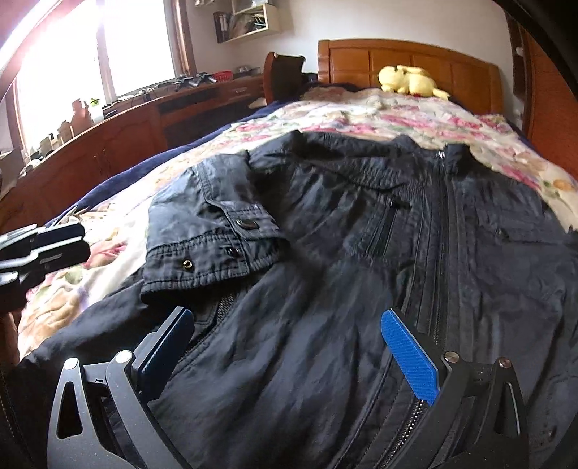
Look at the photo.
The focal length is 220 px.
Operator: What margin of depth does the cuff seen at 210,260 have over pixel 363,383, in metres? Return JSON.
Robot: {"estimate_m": 0.076}
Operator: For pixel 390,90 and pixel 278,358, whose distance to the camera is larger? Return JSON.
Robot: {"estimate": "pixel 390,90"}
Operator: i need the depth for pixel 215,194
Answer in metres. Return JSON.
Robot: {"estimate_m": 0.228}
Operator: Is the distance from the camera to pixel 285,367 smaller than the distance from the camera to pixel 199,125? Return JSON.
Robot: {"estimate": true}
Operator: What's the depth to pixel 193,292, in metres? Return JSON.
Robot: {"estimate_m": 0.159}
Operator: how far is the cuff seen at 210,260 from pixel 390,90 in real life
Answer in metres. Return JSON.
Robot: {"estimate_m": 1.439}
